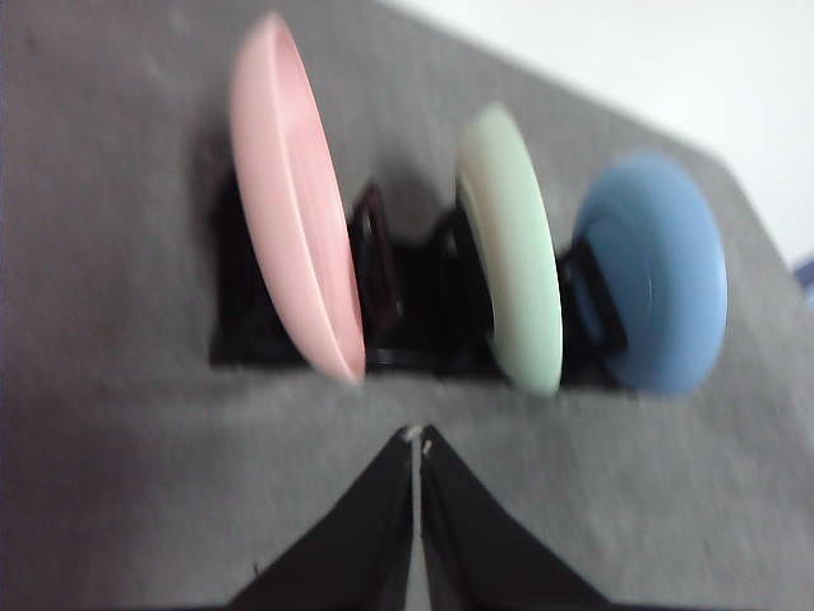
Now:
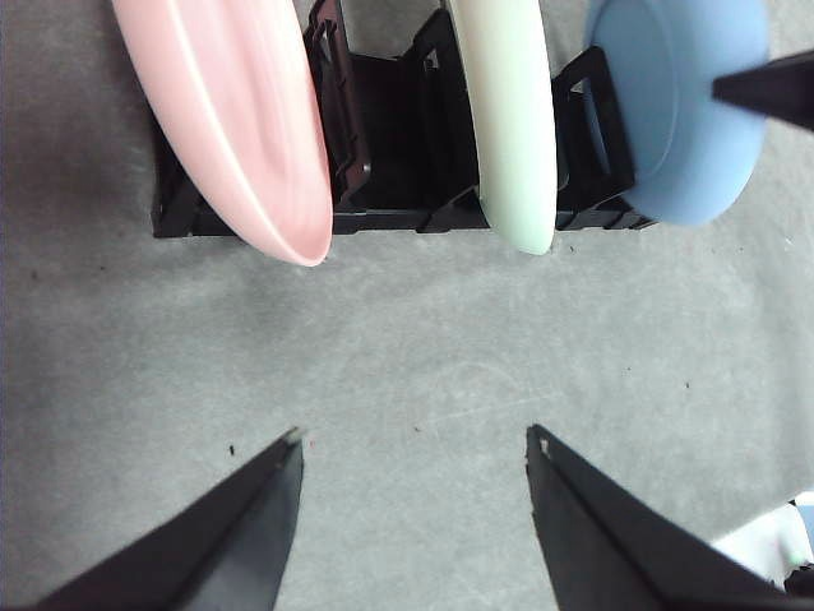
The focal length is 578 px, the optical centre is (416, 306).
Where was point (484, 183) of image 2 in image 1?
[497, 317]
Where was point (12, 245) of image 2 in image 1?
[88, 361]
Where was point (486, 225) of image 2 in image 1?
[498, 371]
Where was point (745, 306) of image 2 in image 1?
[752, 475]
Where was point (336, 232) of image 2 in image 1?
[366, 367]
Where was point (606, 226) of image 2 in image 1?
[606, 389]
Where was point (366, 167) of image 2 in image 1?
[398, 304]
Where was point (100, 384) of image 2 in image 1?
[143, 492]
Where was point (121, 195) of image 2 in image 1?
[185, 329]
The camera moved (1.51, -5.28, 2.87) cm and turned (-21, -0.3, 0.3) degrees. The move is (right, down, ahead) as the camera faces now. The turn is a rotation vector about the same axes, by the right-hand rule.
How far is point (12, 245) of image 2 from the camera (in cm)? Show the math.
Same point in image 1: (88, 361)
Lens distortion: small
Corrected for the turn = (88, 361) rotated by (21, 0.3, -0.3) degrees = (81, 147)
Parallax in y = 147 - 245 = -98 px
Pixels from centre = 147 - 306 = -159 px
Depth = (focal length * move down - pixels from centre * move ahead) / parallax = (578 * (-5.28) - (-159) * 2.87) / (-98) = (-3051.84 - (-456.33)) / (-98) = -2595.51 / (-98) = 26.5 cm
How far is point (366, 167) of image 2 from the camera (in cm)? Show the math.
Same point in image 1: (398, 304)
Lens distortion: small
Corrected for the turn = (398, 304) rotated by (21, 0.3, -0.3) degrees = (399, 82)
Parallax in y = 82 - 167 = -85 px
Pixels from centre = 82 - 306 = -224 px
Depth = (focal length * move down - pixels from centre * move ahead) / parallax = (578 * (-5.28) - (-224) * 2.87) / (-85) = (-3051.84 - (-642.88)) / (-85) = -2408.96 / (-85) = 28.3 cm
